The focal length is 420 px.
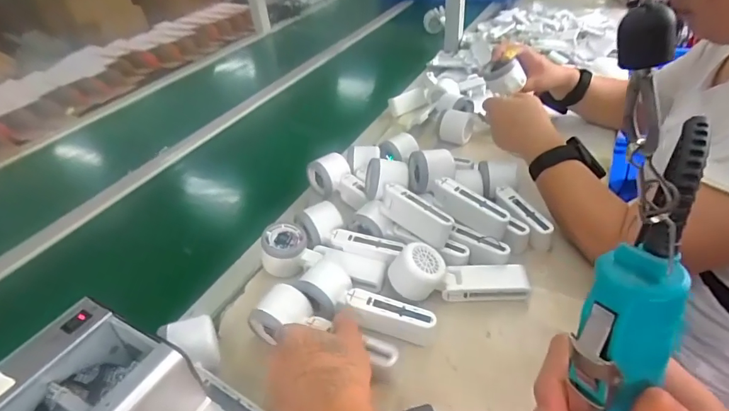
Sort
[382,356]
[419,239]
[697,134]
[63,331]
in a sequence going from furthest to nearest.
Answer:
1. [419,239]
2. [382,356]
3. [63,331]
4. [697,134]

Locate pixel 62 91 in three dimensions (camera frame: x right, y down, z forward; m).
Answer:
(-0.735, -0.276, 1.028)

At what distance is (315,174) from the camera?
672 mm

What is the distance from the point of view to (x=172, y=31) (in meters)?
1.351

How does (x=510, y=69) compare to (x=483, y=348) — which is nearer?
(x=483, y=348)

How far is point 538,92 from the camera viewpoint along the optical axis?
733mm

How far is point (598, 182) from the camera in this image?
528mm

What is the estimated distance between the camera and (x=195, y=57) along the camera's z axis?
4.337ft

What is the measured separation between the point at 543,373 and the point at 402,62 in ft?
4.336

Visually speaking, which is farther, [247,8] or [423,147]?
[247,8]

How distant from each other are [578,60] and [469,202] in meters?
0.650

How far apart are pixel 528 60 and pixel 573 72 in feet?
0.333

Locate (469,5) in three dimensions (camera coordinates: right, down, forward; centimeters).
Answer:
(37.5, -70.9, 150.5)

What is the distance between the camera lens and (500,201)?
0.593 m

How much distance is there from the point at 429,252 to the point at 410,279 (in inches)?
1.71

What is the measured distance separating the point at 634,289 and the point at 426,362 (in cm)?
31.6

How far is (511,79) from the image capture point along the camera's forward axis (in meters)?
0.654

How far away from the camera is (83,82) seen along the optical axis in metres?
1.058

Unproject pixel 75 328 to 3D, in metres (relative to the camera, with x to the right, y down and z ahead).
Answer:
(-0.230, 0.098, 0.337)

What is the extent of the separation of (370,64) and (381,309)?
1117 millimetres

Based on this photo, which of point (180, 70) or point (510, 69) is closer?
point (510, 69)

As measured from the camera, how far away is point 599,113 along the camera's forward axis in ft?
2.545

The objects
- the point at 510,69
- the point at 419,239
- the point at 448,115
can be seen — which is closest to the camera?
the point at 419,239
